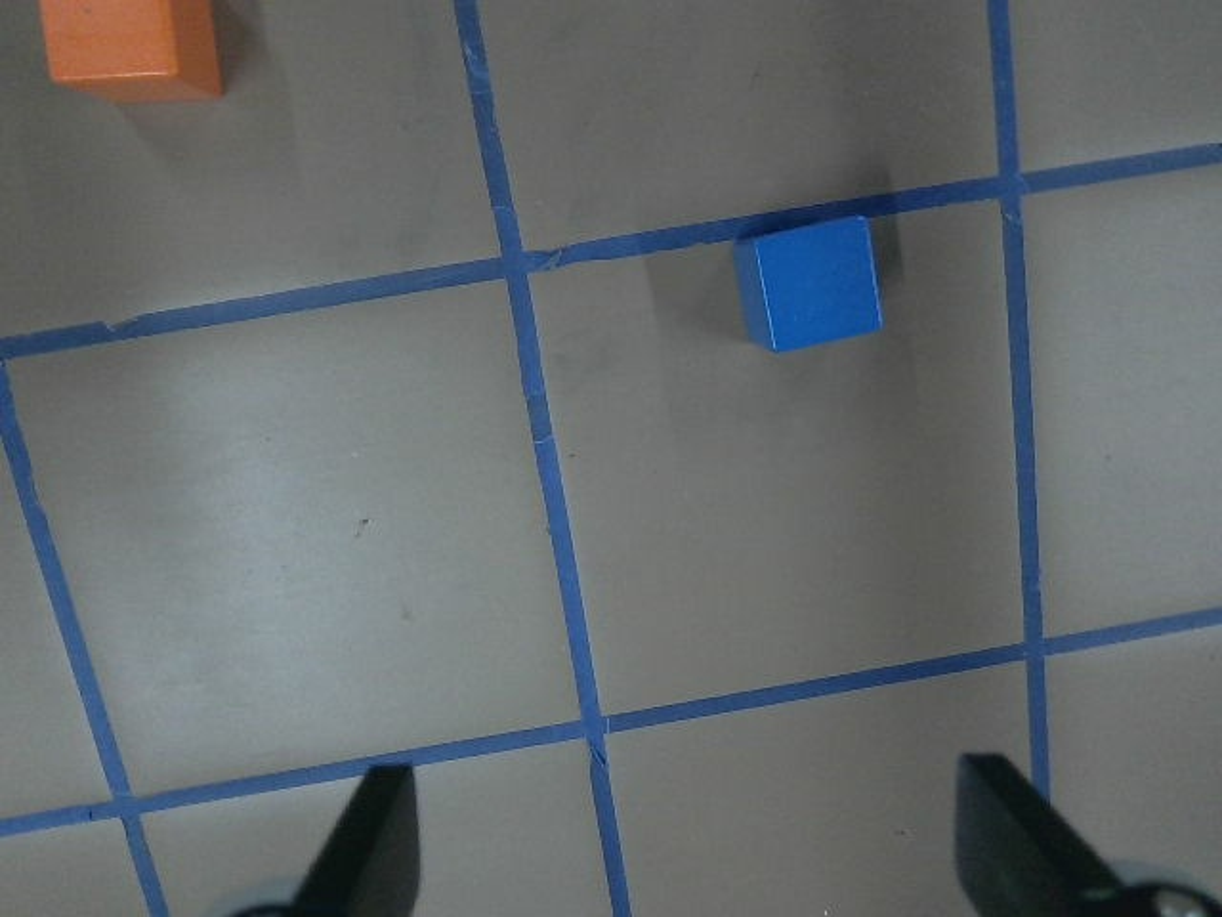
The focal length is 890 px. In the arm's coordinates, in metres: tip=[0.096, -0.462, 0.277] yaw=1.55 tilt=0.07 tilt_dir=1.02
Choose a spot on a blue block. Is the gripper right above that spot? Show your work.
Blue block: pixel (808, 281)
Going straight down, the gripper lands at: (608, 493)
Gap right in the picture ≈ 0.085 m
Gap up in the picture ≈ 0.099 m
Picture right, in the arm's axes = (cos(yaw), sin(yaw)) = (cos(1.55), sin(1.55)) = (0.021, 1.000)
Picture up, in the arm's axes = (-sin(yaw), cos(yaw)) = (-1.000, 0.021)
Move = gap right · picture right + gap up · picture up = 0.085 · (0.021, 1.000) + 0.099 · (-1.000, 0.021) = (-0.097, 0.087) m
New position = tip + move = (0.096, -0.462) + (-0.097, 0.087) = (-0.001, -0.375) m
Length of the move = √((-0.097)² + 0.087²) = 0.130 m
Lined up (within 0.02 m)? 0.130 ≥ 0.02, so no
